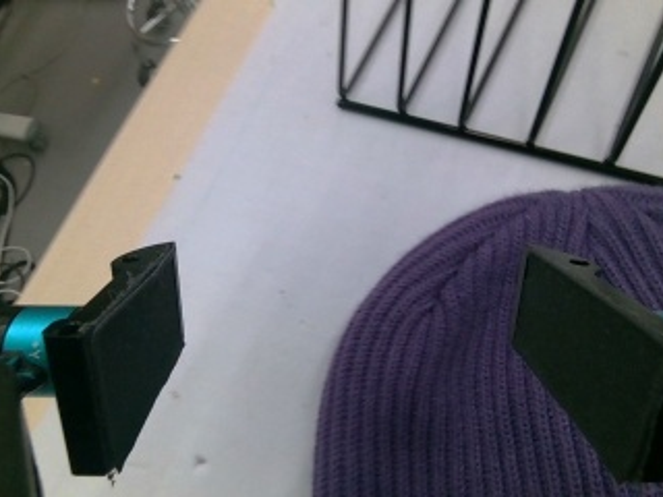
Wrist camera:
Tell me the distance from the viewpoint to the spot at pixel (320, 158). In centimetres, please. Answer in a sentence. The z-distance from the camera to the spot at pixel (320, 158) is 23.6 centimetres.
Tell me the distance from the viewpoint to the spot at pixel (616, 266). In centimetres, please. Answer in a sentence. The z-distance from the camera to the spot at pixel (616, 266) is 16.9 centimetres.
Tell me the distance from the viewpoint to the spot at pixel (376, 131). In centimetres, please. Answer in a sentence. The z-distance from the camera to the spot at pixel (376, 131) is 23.3 centimetres.
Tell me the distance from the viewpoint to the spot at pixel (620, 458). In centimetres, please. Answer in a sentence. The z-distance from the camera to the spot at pixel (620, 458) is 7.2 centimetres.
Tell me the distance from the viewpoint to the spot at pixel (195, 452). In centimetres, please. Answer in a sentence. The z-distance from the camera to the spot at pixel (195, 452) is 20.2 centimetres.
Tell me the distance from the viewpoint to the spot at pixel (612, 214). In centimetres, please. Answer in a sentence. The z-distance from the camera to the spot at pixel (612, 214) is 17.2 centimetres.
